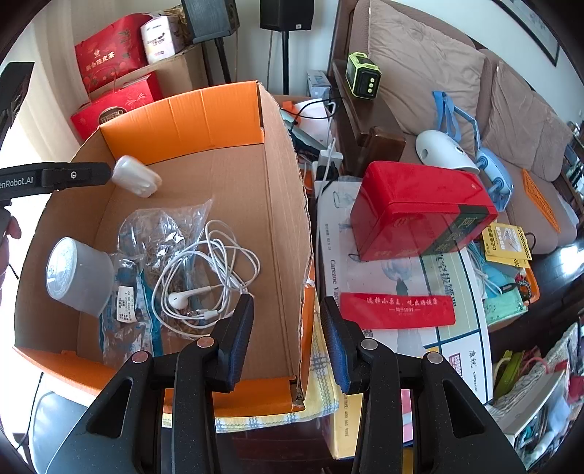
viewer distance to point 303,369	3in
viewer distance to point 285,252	7in
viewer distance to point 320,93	26in
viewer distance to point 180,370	2in
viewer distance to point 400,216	8in
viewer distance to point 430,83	20in
